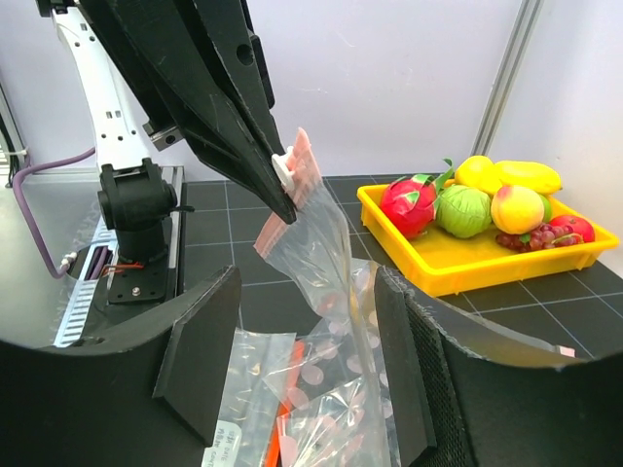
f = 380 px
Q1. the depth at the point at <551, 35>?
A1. 75.2 centimeters

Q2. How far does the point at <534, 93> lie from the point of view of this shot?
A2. 80.0 centimeters

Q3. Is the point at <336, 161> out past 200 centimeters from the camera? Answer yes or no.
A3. no

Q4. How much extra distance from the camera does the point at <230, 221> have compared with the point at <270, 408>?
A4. 28.3 centimeters

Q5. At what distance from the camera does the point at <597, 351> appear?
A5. 48.9 centimeters

